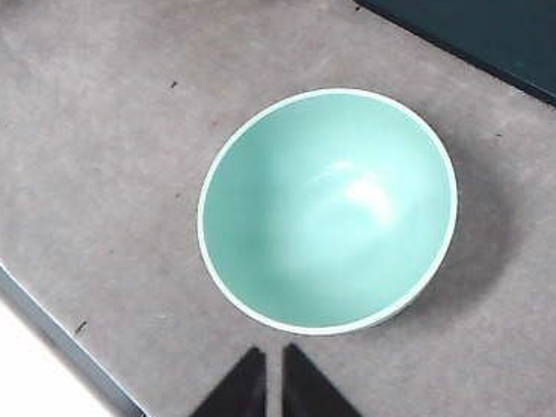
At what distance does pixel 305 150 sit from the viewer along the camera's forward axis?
363 mm

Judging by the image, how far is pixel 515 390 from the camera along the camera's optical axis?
12.19 inches

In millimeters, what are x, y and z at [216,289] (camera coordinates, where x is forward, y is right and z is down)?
(371, -33, 44)

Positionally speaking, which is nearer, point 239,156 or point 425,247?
point 425,247

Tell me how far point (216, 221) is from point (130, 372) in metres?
0.098

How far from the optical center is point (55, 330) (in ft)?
1.278

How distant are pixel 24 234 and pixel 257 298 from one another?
176 millimetres

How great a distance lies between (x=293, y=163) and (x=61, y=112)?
0.175 metres

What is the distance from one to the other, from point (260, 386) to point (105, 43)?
1.296ft

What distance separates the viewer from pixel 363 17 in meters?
0.408

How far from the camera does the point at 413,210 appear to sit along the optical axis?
0.339 m

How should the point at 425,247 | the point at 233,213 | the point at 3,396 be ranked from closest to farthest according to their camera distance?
the point at 425,247, the point at 233,213, the point at 3,396

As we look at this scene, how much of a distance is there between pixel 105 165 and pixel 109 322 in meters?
0.100

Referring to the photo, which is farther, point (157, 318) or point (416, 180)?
point (157, 318)

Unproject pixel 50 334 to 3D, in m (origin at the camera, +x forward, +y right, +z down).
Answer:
(0.390, -0.130, 0.072)

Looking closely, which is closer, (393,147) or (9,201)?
(393,147)

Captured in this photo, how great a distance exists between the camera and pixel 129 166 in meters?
0.415

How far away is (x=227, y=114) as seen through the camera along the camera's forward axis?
410mm

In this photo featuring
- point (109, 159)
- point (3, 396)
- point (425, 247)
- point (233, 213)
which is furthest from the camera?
point (109, 159)

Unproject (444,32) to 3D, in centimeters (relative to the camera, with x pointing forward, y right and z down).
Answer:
(38.4, 9.4, -9.9)

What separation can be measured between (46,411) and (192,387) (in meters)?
0.085

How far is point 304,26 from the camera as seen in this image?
418 millimetres

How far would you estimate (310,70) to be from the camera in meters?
0.405
